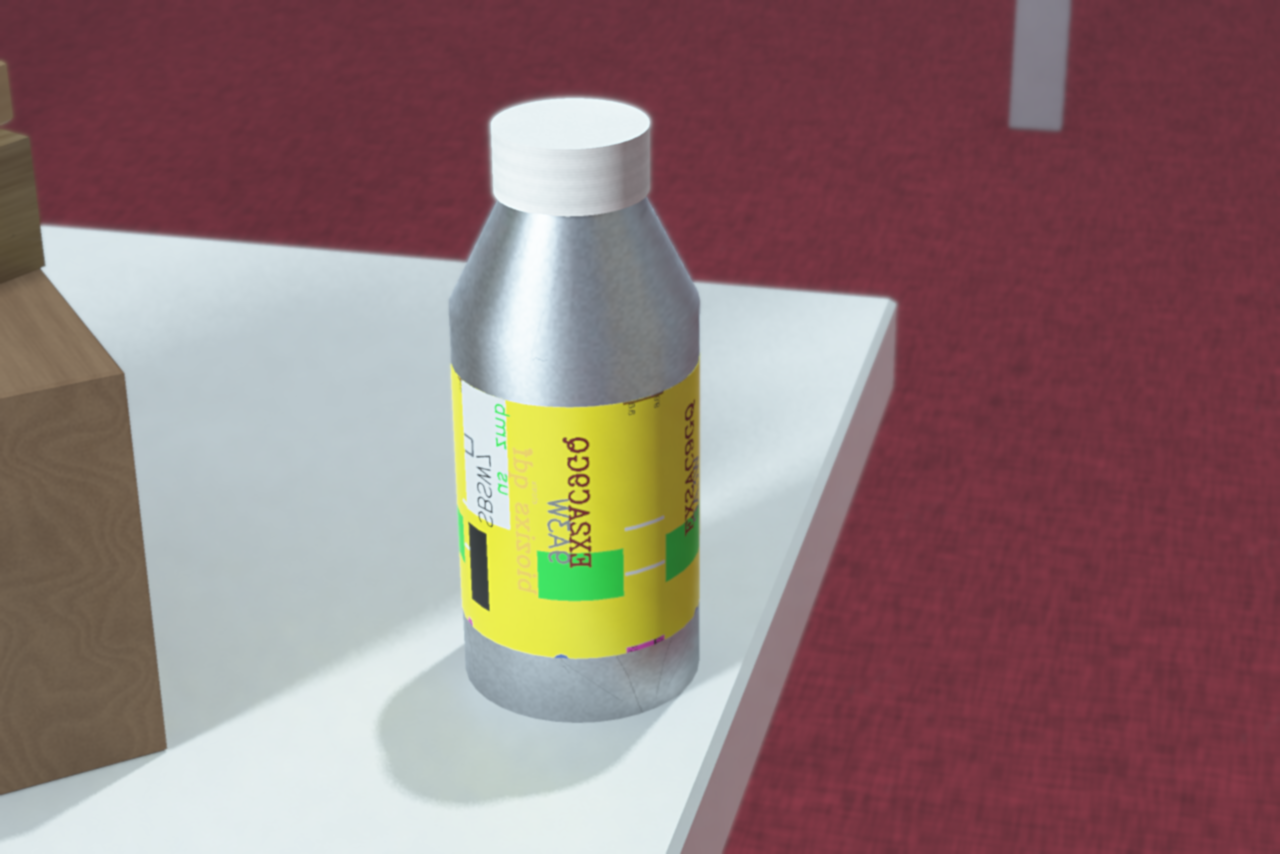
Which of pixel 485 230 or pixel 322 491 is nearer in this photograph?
pixel 485 230

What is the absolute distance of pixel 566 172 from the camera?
1.425ft

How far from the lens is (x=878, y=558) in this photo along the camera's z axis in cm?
211.8

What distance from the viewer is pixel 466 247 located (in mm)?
2808

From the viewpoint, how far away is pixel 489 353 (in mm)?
446

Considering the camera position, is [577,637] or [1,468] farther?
[577,637]

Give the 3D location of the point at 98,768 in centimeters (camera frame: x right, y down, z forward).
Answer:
(-10.5, 6.6, 46.1)

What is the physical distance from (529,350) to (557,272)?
0.015 m

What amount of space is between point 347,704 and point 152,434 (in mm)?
141

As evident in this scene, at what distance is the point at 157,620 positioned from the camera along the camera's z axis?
0.513 metres

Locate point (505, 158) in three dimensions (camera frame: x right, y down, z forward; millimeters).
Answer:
(-25, -50, 439)

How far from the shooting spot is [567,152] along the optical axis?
0.433 metres

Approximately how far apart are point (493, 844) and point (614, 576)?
5.8 centimetres

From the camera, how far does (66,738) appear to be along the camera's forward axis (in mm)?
455

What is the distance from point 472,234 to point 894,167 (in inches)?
22.55

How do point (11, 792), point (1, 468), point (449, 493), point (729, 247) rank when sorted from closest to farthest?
1. point (1, 468)
2. point (11, 792)
3. point (449, 493)
4. point (729, 247)

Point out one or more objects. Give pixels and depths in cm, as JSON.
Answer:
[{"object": "bottle", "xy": [577, 425], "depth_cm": 44.6}]

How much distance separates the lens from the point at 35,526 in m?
0.435
